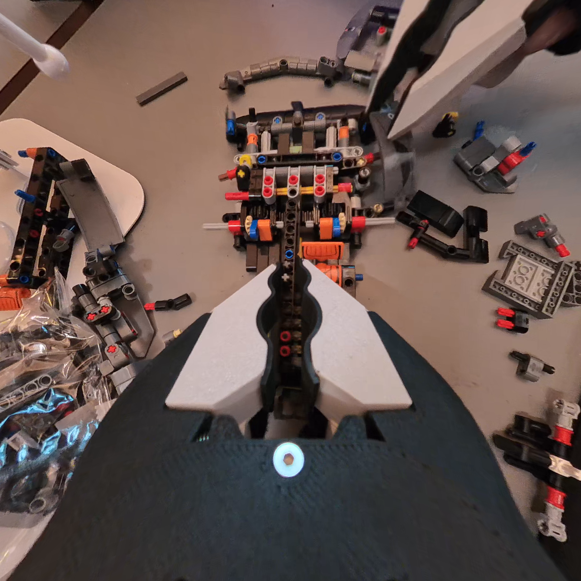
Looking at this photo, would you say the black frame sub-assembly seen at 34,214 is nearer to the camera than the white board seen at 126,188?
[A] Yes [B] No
A
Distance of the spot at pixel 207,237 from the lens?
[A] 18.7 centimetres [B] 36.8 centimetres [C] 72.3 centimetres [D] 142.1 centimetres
A
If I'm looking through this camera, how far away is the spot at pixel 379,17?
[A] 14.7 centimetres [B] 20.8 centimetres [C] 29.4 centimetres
B
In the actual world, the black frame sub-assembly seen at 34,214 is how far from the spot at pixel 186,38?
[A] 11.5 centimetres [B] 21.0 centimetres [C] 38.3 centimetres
B
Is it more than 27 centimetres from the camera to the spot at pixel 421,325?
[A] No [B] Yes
A
